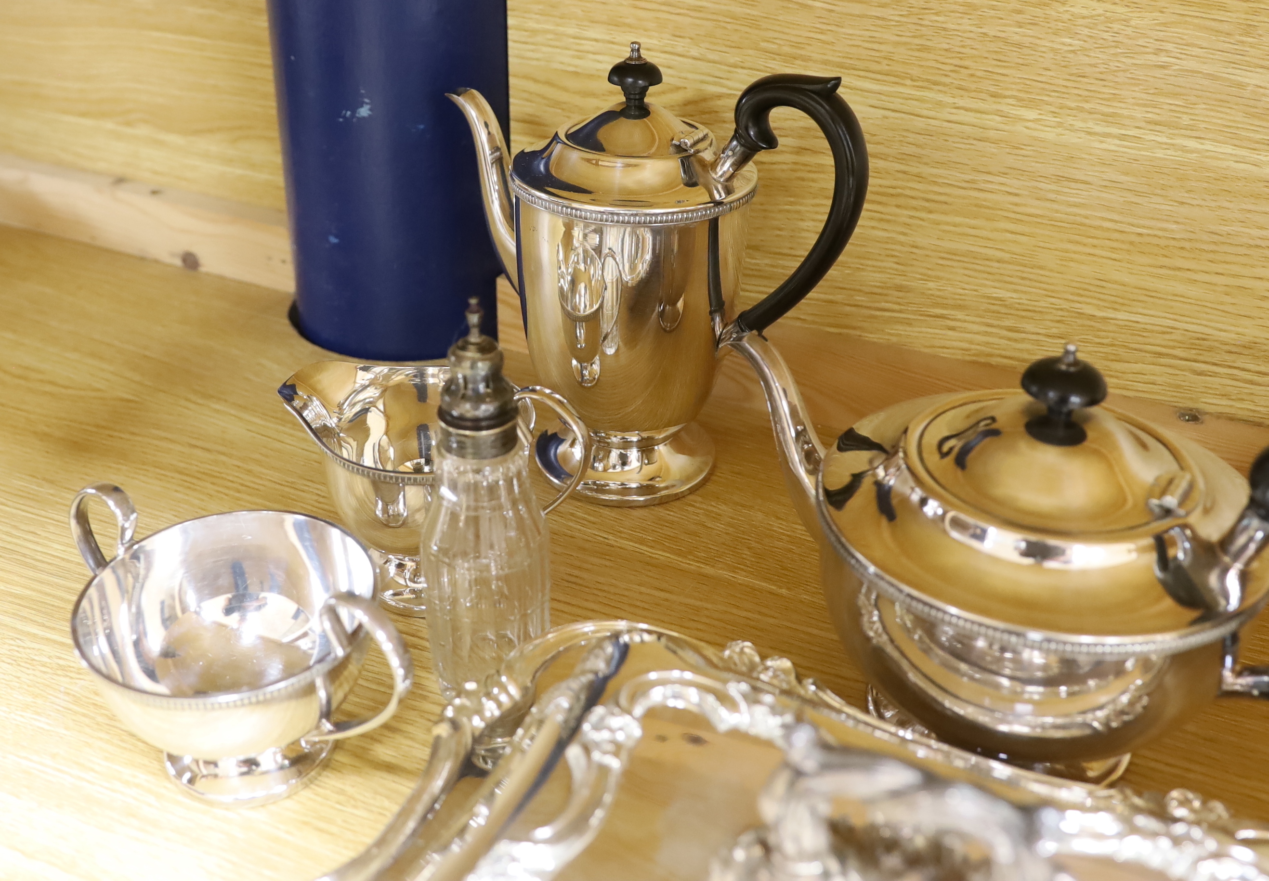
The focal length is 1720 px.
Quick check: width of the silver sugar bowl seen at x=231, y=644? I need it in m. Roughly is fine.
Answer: approx. 0.12 metres
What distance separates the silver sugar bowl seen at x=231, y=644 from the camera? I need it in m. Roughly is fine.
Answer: approx. 0.71 metres
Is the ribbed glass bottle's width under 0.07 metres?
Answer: yes
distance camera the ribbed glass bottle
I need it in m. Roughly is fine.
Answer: approx. 0.69 metres
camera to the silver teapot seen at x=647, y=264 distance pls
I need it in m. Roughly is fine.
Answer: approx. 0.76 metres
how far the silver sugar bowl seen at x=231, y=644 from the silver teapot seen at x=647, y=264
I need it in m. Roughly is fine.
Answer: approx. 0.24 metres
